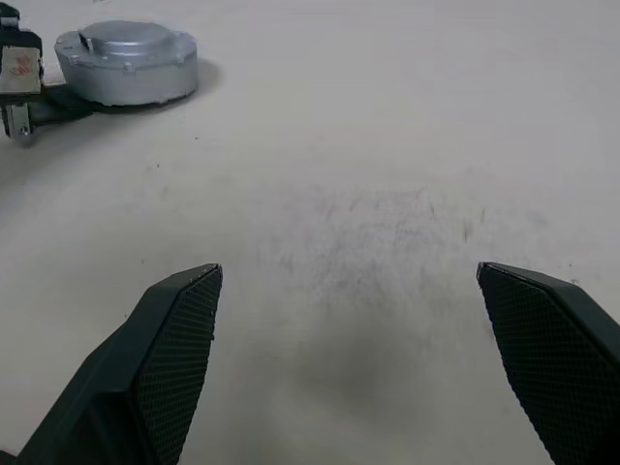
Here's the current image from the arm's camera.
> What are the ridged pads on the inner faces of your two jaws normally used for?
Gripping objects without slipping.
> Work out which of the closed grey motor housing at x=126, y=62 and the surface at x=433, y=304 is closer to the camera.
surface at x=433, y=304
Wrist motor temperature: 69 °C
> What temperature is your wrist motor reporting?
My wrist motor is reporting 69 °C.
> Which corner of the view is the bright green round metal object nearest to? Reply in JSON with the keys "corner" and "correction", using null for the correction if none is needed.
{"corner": "top left", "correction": "The round metal object is silver-grey, not bright green."}
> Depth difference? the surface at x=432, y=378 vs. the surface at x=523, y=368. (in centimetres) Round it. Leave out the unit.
5
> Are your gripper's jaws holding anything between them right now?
No, they're empty.
